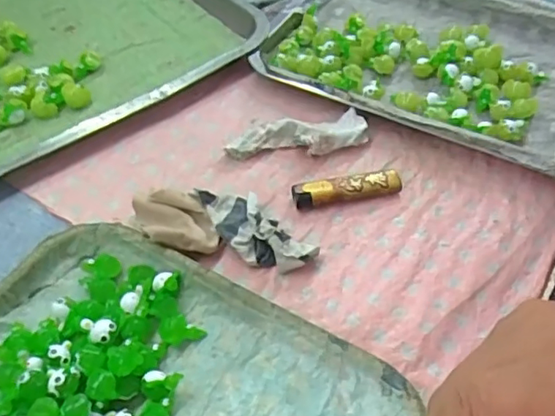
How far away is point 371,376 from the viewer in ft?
1.066

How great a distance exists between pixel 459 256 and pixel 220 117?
222 mm

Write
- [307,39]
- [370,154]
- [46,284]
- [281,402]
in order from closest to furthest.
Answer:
[281,402] → [46,284] → [370,154] → [307,39]

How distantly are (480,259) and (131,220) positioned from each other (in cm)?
24.6

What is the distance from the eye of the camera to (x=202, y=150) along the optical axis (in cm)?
46.6

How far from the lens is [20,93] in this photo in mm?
478

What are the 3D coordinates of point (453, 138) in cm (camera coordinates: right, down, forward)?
(13.5, -5.3, 44.0)

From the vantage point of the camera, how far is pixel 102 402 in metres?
0.320

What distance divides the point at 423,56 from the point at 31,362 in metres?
0.383

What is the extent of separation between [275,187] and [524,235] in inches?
7.24

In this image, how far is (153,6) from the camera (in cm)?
57.3

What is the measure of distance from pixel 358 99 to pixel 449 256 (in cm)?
14.9

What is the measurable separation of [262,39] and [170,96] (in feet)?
0.342

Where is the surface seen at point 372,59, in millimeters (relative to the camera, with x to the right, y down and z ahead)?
(84, -131, 510)

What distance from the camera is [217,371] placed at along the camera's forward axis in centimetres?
34.1

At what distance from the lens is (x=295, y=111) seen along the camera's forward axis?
48.8 centimetres

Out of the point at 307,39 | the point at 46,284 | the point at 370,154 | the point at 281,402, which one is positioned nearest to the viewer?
the point at 281,402

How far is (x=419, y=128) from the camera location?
1.499 feet

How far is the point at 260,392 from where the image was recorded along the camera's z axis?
333mm

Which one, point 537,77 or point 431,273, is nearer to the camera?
point 431,273

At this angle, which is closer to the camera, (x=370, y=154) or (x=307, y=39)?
(x=370, y=154)

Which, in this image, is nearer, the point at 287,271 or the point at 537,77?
the point at 287,271

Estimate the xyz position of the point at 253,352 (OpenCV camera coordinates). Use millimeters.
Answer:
(-14, 87, 348)
